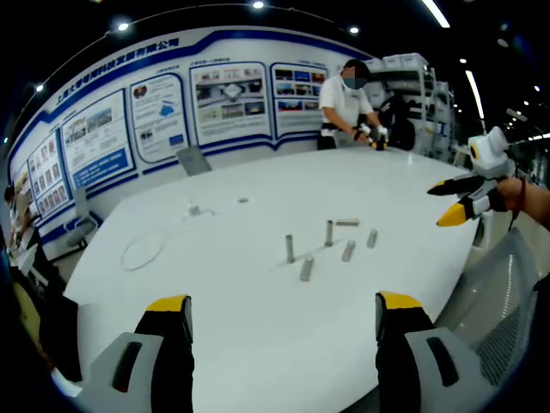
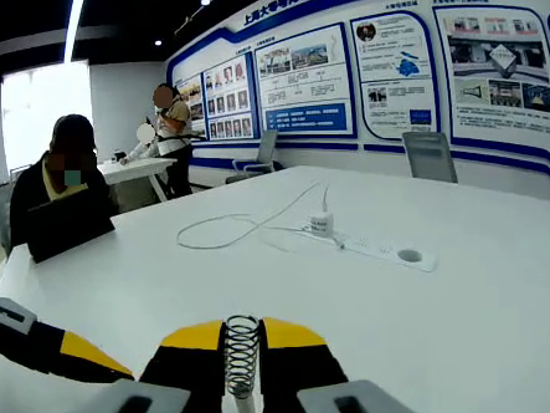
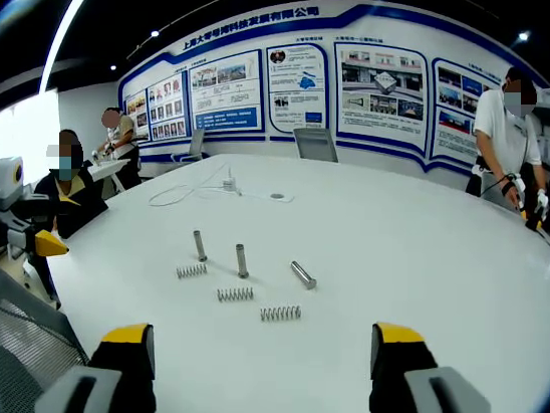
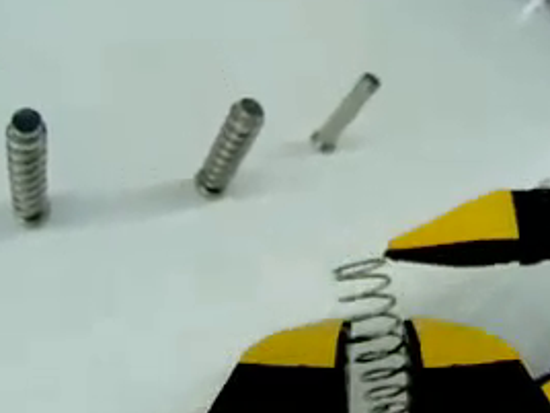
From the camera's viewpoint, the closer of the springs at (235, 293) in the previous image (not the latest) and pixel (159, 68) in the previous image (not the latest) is the springs at (235, 293) in the previous image (not the latest).
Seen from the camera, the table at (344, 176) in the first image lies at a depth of 75.7 cm.
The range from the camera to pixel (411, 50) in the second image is 156.0 cm.
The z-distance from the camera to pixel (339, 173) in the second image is 102.5 cm.
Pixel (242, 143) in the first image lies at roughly 217.3 cm from the camera.
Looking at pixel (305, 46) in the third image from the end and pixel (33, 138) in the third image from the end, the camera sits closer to pixel (305, 46) in the third image from the end.
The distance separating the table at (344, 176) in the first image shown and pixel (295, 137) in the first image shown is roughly 192.5 cm.
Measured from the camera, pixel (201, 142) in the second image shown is 392.6 cm away.
